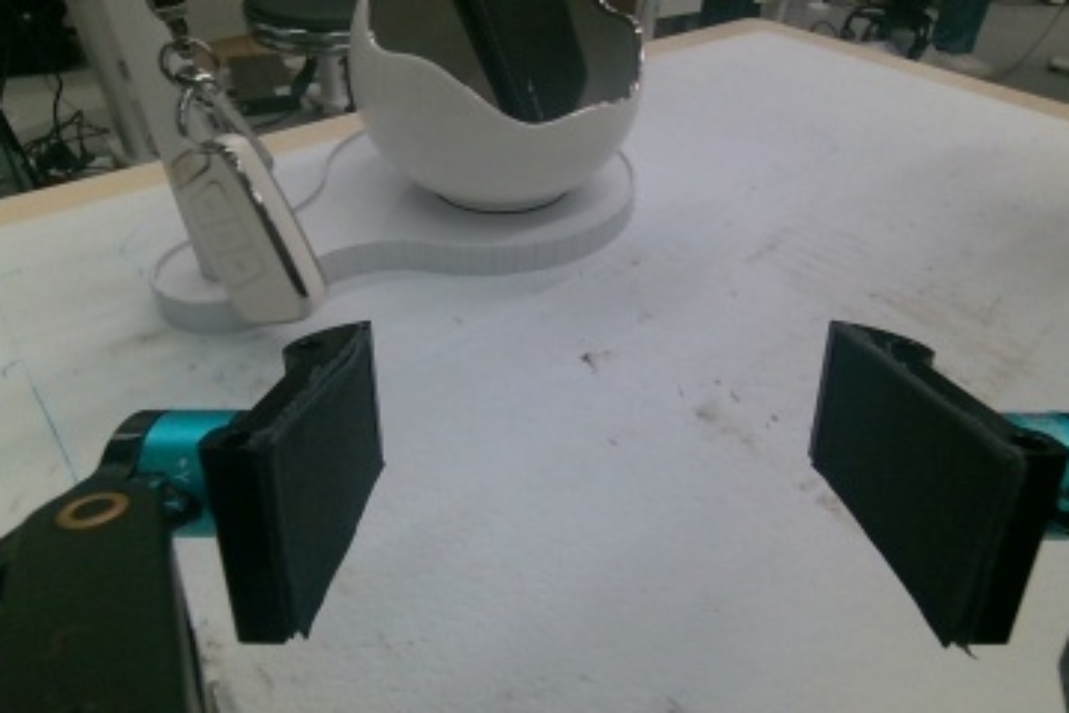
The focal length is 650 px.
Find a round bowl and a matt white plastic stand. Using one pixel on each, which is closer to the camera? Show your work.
Round bowl: pixel (494, 87), depth ≈ 26.6 cm
Matt white plastic stand: pixel (381, 224), depth ≈ 30.4 cm
Comparison: 26.6 < 30.4
Closer: round bowl
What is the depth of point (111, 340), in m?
0.25
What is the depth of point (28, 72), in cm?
214.5
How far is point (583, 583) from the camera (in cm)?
18.6
